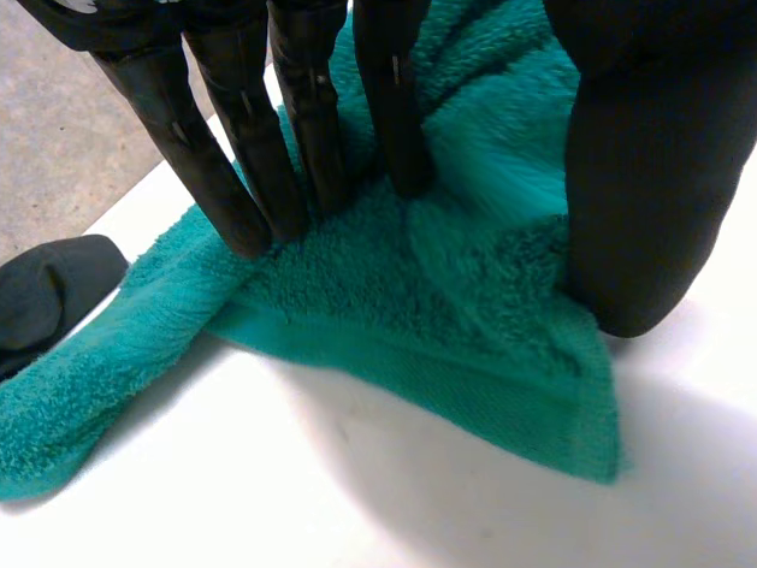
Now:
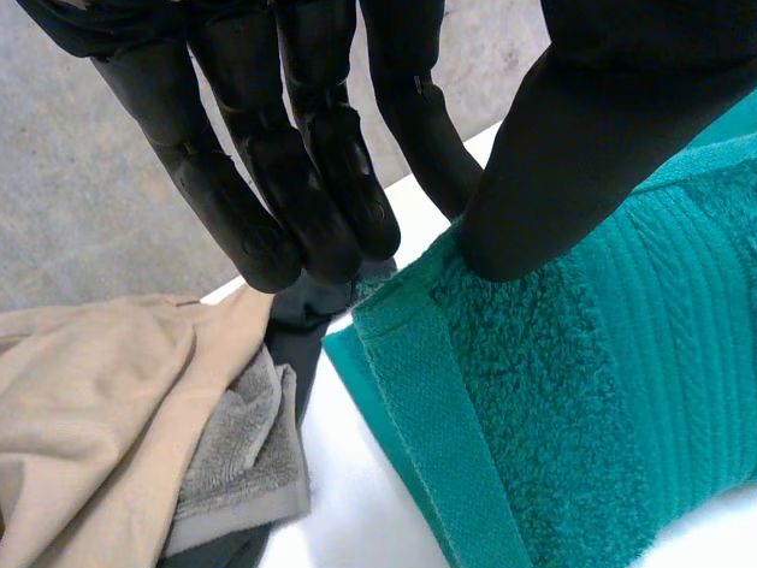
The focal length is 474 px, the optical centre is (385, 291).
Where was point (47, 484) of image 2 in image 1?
out of view
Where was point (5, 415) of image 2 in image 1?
out of view
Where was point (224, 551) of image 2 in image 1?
out of view
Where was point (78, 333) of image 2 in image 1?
out of view
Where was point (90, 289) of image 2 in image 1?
out of view
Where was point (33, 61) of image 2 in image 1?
out of view
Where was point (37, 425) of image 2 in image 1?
out of view
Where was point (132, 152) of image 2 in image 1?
out of view
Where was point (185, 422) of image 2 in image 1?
out of view
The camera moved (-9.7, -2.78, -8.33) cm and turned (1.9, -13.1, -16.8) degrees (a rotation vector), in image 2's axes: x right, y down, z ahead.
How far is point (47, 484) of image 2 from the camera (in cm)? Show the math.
Same point in image 1: out of view, so can't triangulate
Estimated depth: about 25.0 cm
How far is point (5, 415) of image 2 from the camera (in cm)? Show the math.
Same point in image 1: out of view, so can't triangulate
Estimated depth: about 28.6 cm
